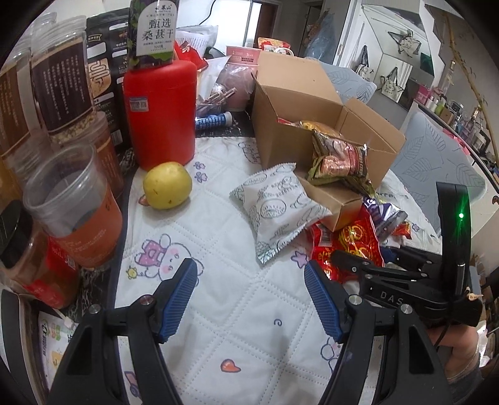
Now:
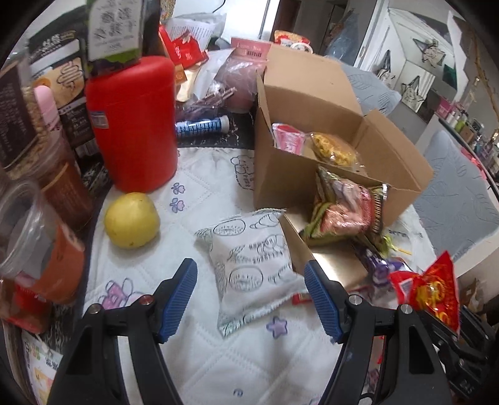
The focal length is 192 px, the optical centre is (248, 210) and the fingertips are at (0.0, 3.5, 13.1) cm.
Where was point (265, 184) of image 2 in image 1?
[272, 155]
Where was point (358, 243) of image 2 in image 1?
[350, 188]
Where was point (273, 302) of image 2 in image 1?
[297, 227]
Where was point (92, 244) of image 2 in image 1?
[127, 210]
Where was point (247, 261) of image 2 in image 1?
[272, 195]
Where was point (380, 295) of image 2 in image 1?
[377, 234]
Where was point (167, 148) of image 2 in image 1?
[190, 132]
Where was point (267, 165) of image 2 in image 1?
[272, 139]
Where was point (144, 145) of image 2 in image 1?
[174, 128]
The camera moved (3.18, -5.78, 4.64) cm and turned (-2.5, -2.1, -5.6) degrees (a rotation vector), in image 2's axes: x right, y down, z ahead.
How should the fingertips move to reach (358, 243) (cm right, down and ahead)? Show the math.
Match in image 1: (350, 188)
Lens distortion: too large to triangulate
Depth ≈ 15.6 cm
Right of the camera ≈ 10.2 cm
Down from the camera ≈ 3.0 cm
From the fingertips = (right, down, depth) - fingertips = (10.2, 3.0, 15.6) - (0.0, 3.5, 13.1) = (10.2, -0.5, 2.5) cm
Would the fingertips close on that exact spot? no
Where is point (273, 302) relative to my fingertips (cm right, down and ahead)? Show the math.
Match in image 1: (297, 227)
Lens distortion: too large to triangulate
Depth ≈ 13.9 cm
Right of the camera ≈ 1.9 cm
Down from the camera ≈ 7.2 cm
From the fingertips = (right, down, depth) - fingertips = (1.9, 7.2, 13.9) - (0.0, 3.5, 13.1) = (1.9, 3.7, 0.8) cm
Would the fingertips close on that exact spot? no
